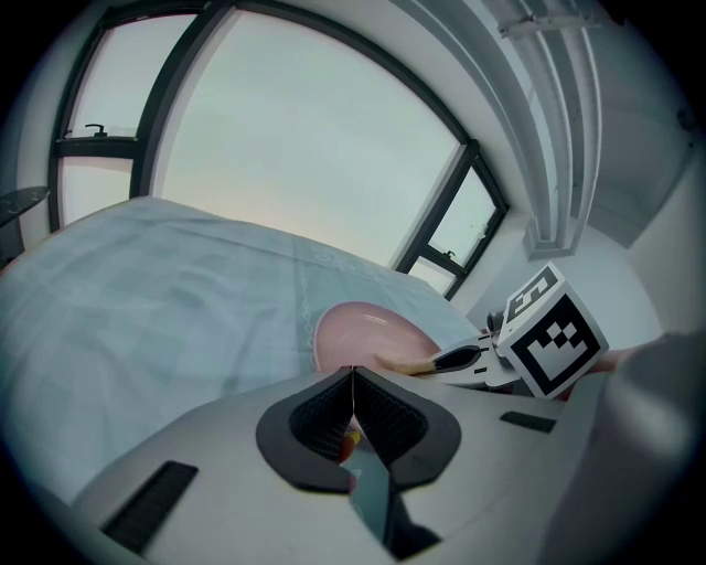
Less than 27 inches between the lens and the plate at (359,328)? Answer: Yes.
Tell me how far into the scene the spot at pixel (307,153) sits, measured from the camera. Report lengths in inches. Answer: Around 27.0 inches.
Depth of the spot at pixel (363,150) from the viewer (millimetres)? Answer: Around 758 millimetres.
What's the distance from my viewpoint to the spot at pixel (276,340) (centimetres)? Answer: Around 19.3 centimetres.
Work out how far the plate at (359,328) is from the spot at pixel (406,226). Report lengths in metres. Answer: Around 1.049 metres.
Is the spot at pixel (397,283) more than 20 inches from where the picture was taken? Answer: Yes.
